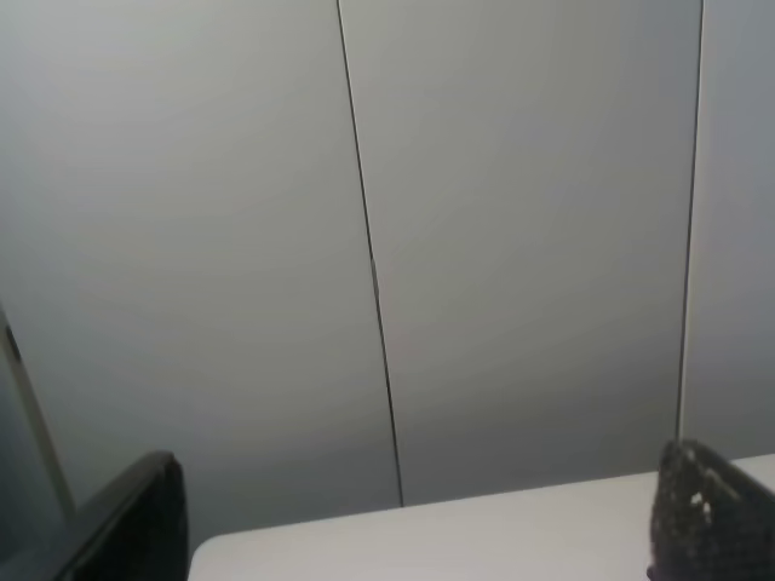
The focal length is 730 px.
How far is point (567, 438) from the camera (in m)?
0.971
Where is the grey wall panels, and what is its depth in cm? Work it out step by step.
Pixel: (507, 242)
Edge pixels: (374, 252), (684, 252)
Size in the image = 684 - 374 = 310 px
Physical size ≈ 36.2 cm
Depth = focal length * physical size / size in the image = 730 * 36.2 / 310 = 85.2 cm
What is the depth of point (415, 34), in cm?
73.8
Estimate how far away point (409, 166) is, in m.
0.793
